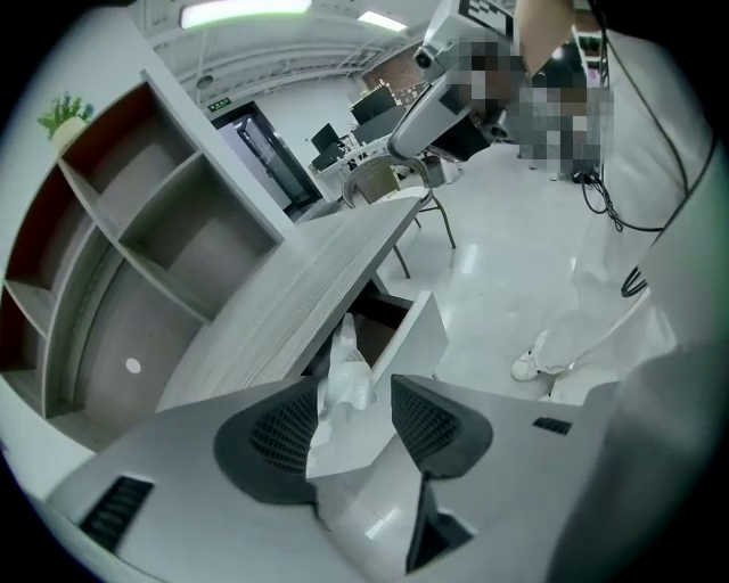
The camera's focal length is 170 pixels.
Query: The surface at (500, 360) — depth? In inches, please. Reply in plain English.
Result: From where the picture was taken, the surface at (500, 360) is about 23.5 in away.
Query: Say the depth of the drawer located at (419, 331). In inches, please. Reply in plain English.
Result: The drawer located at (419, 331) sits 6.0 in from the camera.
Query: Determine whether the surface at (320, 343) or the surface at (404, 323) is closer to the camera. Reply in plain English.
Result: Looking at the surface at (320, 343) and the surface at (404, 323), the camera sits closer to the surface at (320, 343).
